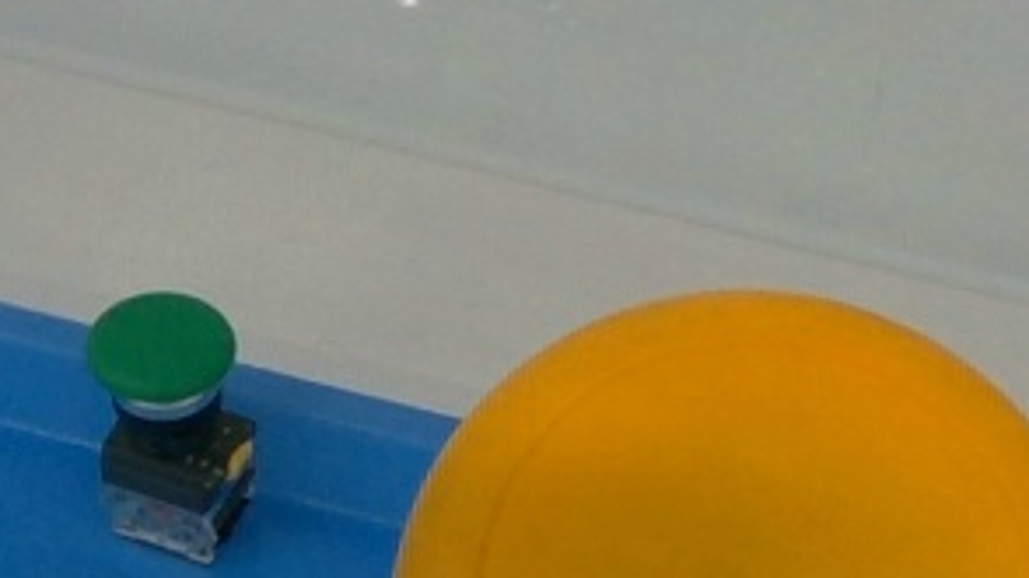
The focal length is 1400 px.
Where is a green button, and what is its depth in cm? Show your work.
Pixel: (159, 348)
Endpoints: (89, 348), (236, 348)
Size in the image = 236 − 89 = 147 px
True size ≈ 3.7 cm
Depth = focal length × true size / size in the image = 1400 × 3.7 / 147 = 35.2 cm
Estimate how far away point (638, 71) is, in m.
0.54
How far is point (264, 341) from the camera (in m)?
0.47
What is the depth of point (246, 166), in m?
0.53
